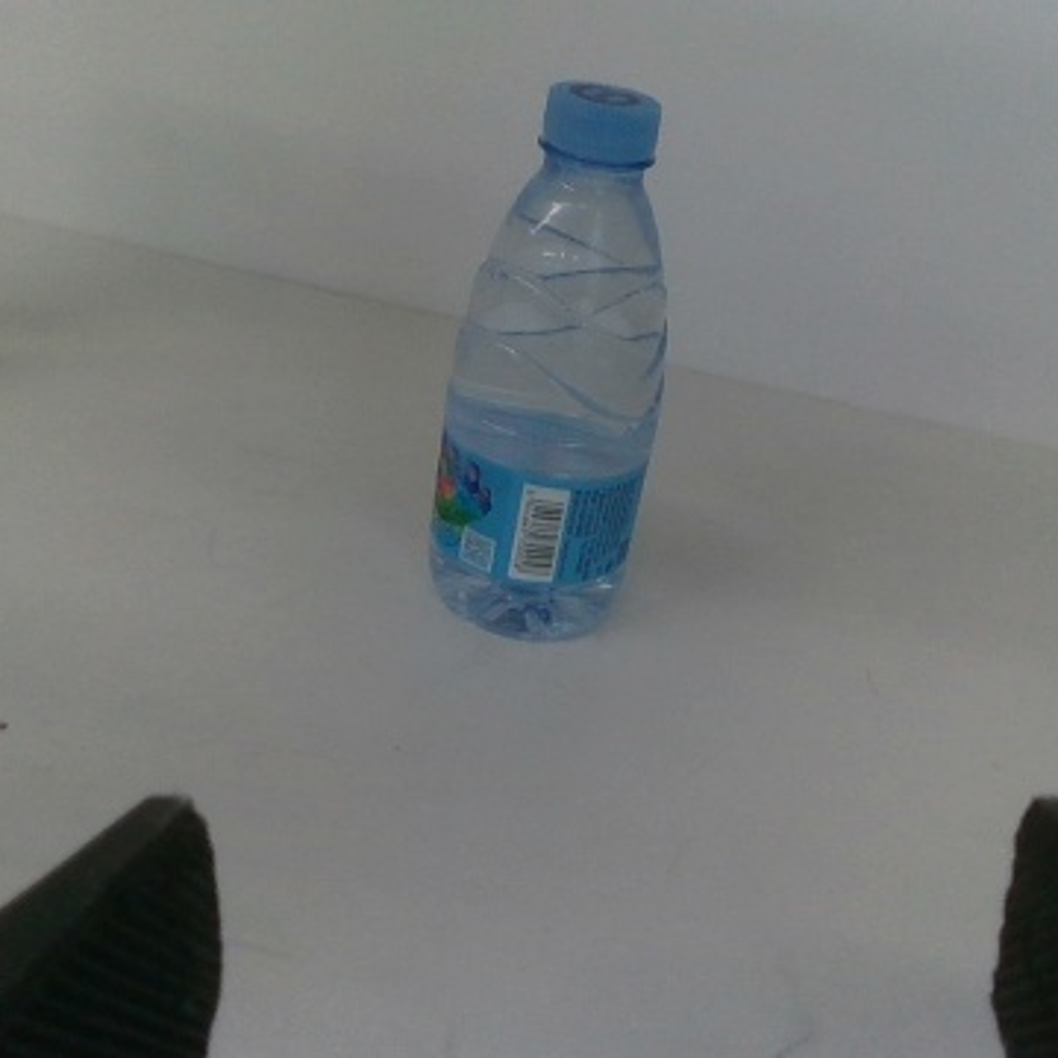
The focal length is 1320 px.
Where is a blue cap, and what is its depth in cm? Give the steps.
Pixel: (598, 116)
Opposite edges: (544, 116), (657, 132)
Apparent span = sqrt((657 - 544)^2 + (132 - 116)^2) = 114 px
True span: about 3.1 cm
Depth = focal length * true span / apparent span = 1320 * 3.1 / 114 = 35.9 cm
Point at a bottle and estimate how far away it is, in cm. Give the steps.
Pixel: (553, 398)
Opposite edges: (512, 637), (609, 87)
Apparent span = sqrt((609 - 512)^2 + (637 - 87)^2) = 558 px
True span: about 16.7 cm
Depth = focal length * true span / apparent span = 1320 * 16.7 / 558 = 39.5 cm
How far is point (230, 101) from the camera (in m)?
0.606
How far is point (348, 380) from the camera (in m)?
0.567
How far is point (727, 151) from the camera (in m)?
0.587
